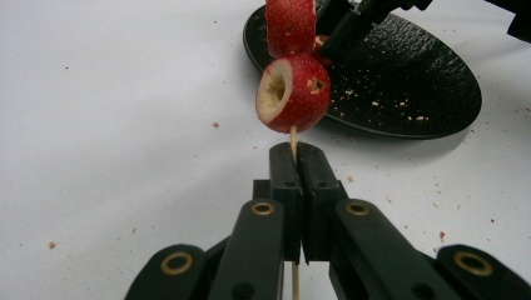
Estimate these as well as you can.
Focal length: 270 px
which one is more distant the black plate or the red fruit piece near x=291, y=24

The black plate

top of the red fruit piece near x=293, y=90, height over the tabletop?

8.4 cm

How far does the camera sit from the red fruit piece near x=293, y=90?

9.7 cm

